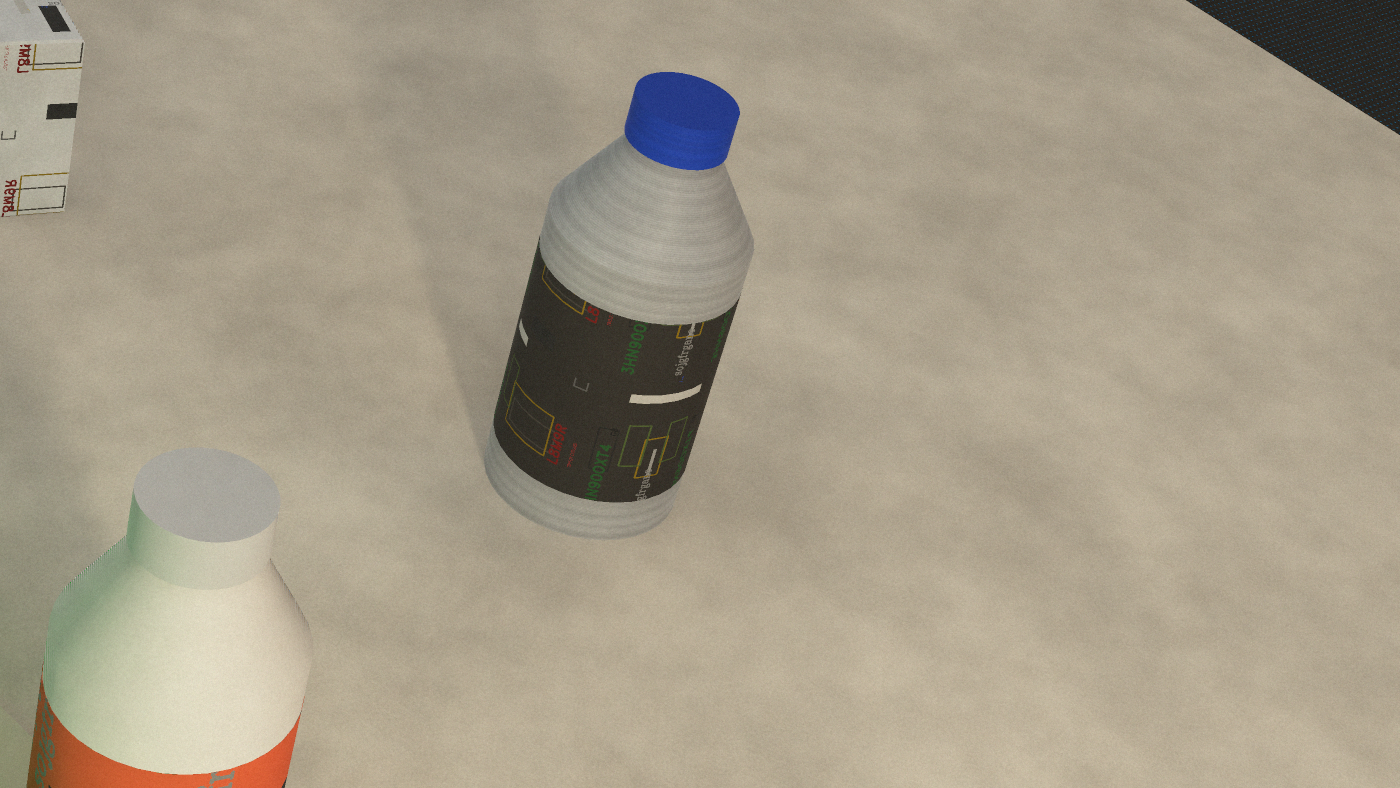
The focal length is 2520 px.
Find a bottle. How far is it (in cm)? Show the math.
Location: (177, 642)
Edges: (52, 609), (312, 643)
Apparent size = √((312 - 52)² + (643 - 609)²) = 262 px
Real size ≈ 5.5 cm
Distance from the camera = focal length × real size / apparent size = 2520 × 5.5 / 262 = 52.9 cm
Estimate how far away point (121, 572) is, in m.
0.523
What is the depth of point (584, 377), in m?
0.720
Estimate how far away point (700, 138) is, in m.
0.690
